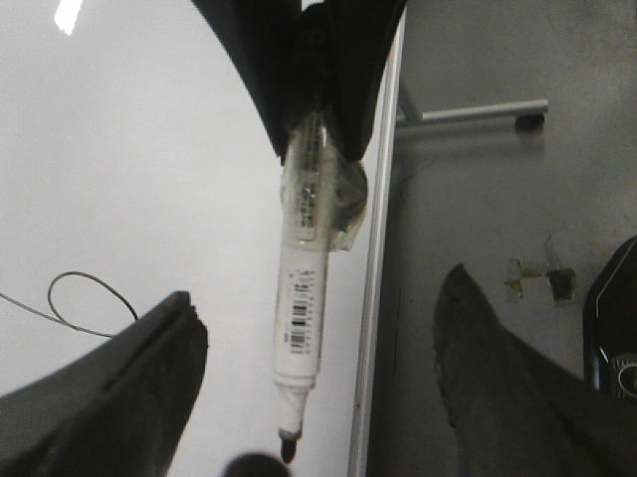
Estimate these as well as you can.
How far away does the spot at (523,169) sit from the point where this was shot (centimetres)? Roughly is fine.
120 centimetres
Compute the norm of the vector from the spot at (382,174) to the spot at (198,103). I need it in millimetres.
199 millimetres
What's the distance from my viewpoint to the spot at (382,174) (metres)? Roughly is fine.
0.50 metres
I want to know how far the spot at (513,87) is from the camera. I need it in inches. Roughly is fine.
51 inches
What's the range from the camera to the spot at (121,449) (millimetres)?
76 millimetres
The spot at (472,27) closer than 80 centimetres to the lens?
no
